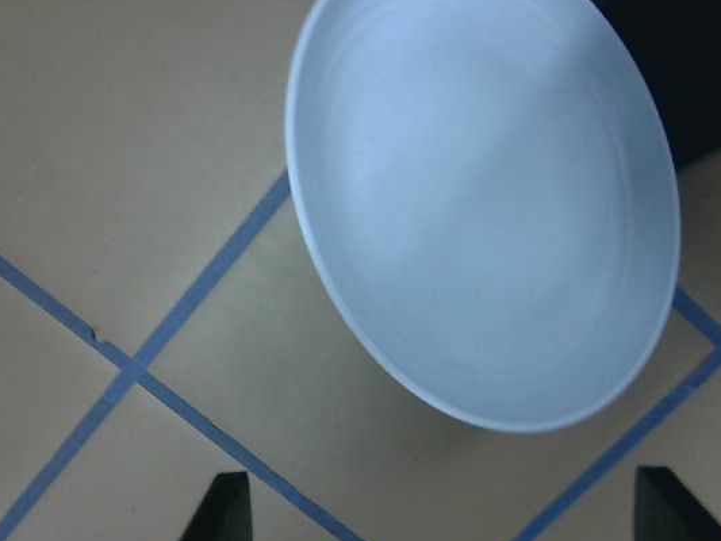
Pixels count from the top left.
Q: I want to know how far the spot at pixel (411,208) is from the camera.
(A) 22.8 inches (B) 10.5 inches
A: (B) 10.5 inches
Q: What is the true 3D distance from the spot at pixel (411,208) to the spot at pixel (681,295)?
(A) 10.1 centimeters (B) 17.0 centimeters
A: (B) 17.0 centimeters
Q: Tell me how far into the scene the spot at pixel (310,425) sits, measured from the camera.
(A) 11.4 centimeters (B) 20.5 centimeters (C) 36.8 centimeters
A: (C) 36.8 centimeters
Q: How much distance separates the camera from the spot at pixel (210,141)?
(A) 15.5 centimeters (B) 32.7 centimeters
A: (B) 32.7 centimeters
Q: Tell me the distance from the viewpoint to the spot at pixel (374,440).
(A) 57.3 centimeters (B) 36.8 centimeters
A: (B) 36.8 centimeters
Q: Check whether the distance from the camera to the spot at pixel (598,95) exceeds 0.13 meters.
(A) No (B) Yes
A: (B) Yes
